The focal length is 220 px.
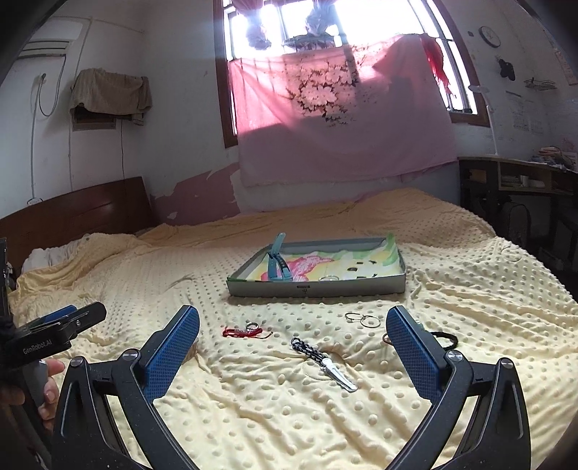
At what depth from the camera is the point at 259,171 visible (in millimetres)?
1327

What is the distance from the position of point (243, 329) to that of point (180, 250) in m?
0.622

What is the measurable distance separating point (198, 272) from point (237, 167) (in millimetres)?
992

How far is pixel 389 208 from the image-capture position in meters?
0.870

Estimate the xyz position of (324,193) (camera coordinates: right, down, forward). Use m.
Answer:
(0.198, -0.296, 1.276)

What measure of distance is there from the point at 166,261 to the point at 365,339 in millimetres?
724

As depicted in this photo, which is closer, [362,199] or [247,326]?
[247,326]

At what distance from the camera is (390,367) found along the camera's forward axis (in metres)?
0.203

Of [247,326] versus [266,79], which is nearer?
[247,326]

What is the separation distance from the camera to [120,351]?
9.69 inches

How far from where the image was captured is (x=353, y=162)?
1.161 meters

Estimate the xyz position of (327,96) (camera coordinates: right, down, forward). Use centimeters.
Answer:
(21.7, -86.6, 108.5)

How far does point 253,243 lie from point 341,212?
0.510 metres

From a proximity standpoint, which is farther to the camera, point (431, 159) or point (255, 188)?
point (255, 188)

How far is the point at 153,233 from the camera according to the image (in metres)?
1.254

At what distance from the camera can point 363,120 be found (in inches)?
42.10

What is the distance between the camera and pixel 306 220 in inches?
46.91

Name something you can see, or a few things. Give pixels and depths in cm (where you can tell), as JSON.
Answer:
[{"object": "blue watch strap", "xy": [276, 262], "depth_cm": 43.3}, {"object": "metal clip", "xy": [326, 362], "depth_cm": 22.9}, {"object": "shallow grey tray", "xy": [314, 287], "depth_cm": 37.8}, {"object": "black hair tie", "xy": [447, 336]}]
